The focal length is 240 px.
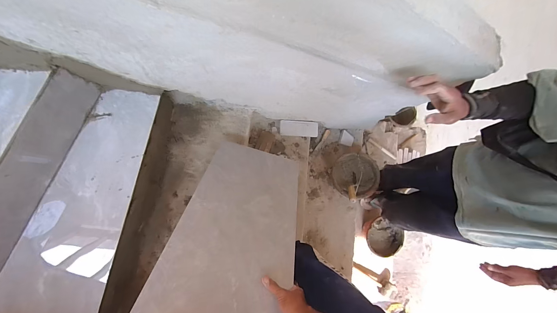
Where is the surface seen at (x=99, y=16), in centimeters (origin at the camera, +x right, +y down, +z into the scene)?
(-29.5, -23.1, 39.4)

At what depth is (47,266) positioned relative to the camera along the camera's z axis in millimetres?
683

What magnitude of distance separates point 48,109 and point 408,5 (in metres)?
0.829

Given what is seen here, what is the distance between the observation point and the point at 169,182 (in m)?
1.000

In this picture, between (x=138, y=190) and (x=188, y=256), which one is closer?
(x=188, y=256)

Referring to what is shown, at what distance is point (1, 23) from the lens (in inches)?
16.06

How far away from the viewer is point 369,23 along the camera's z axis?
43.3 cm

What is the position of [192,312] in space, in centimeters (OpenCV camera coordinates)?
(-18.6, 33.8, 51.9)

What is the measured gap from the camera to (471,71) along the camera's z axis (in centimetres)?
61.7

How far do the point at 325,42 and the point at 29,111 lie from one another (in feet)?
2.272

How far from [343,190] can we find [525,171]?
0.732m

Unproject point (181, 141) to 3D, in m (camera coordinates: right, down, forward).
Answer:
(-0.405, -0.064, 1.003)

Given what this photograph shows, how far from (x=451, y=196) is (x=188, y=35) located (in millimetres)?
973

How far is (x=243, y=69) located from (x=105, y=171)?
1.735 ft

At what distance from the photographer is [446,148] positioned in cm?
94.5

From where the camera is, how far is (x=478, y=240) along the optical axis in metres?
0.808

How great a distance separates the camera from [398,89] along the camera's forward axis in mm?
698

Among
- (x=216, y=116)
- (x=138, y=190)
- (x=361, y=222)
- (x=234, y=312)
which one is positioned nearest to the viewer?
(x=234, y=312)

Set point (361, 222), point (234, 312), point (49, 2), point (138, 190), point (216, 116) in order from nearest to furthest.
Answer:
point (49, 2), point (234, 312), point (138, 190), point (216, 116), point (361, 222)

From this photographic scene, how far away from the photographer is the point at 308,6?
1.266ft

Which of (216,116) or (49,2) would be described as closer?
(49,2)

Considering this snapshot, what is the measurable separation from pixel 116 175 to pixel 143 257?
0.418 metres

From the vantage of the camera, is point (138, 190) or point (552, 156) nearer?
point (552, 156)
